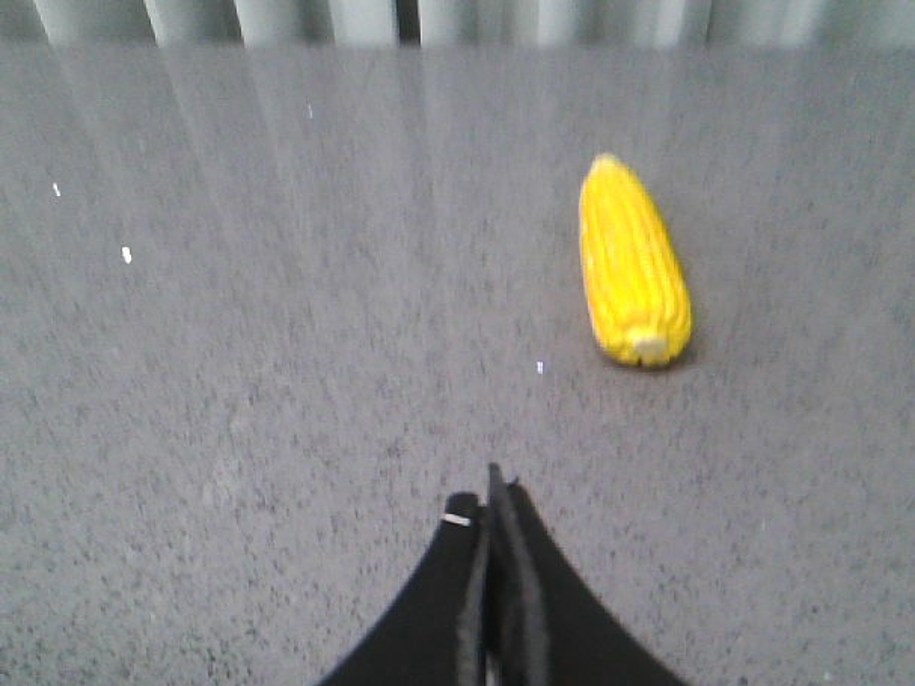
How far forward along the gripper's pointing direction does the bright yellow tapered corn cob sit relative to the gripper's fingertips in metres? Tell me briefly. 0.28 m along the approach axis.
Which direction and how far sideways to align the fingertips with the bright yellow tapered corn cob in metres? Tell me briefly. Around 0.08 m right.
